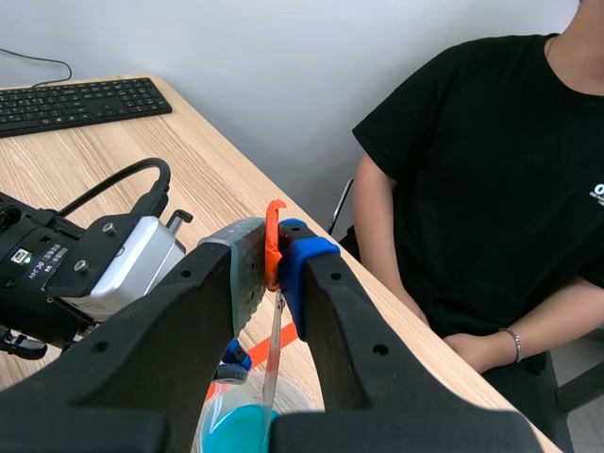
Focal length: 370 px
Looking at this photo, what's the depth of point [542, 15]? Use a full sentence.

The z-distance from the camera to point [542, 15] is 696 mm.

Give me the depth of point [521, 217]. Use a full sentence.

Looking through the camera, point [521, 217] is about 584 mm away.

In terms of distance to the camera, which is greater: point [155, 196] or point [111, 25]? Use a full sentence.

Between point [155, 196] and point [111, 25], the more distant from the lens is point [111, 25].

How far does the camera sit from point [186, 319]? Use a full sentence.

The camera depth at point [186, 319] is 81 mm.

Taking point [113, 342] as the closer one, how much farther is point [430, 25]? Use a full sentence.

Along the optical axis, point [430, 25] is offset behind point [113, 342] by 652 mm.

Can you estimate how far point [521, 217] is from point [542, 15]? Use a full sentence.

The distance from point [542, 15] to point [521, 217] is 418 mm.

